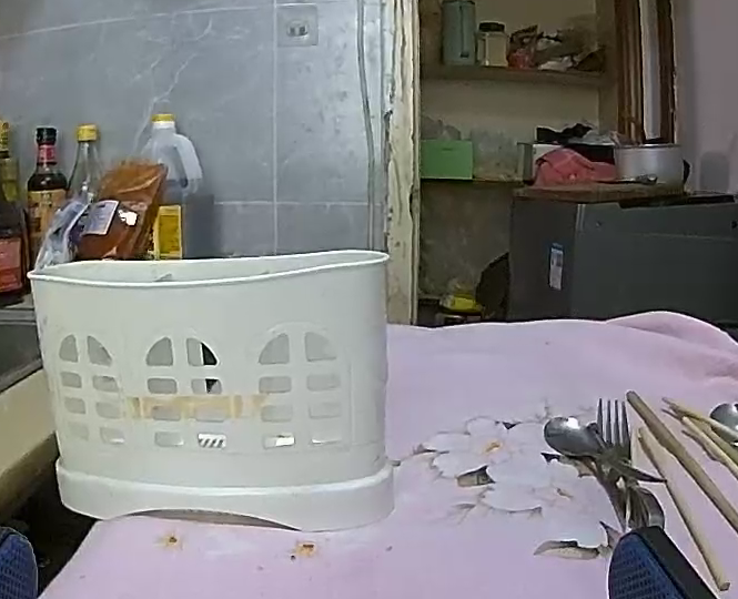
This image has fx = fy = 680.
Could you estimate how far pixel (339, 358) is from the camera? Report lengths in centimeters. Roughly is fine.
It's 31 cm away.
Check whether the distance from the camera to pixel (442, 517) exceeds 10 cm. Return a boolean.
true
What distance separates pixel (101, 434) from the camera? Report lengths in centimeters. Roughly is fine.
Close to 32 cm.
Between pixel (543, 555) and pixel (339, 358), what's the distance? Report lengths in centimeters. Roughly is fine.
My estimate is 13 cm.
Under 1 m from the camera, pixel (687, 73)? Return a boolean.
false
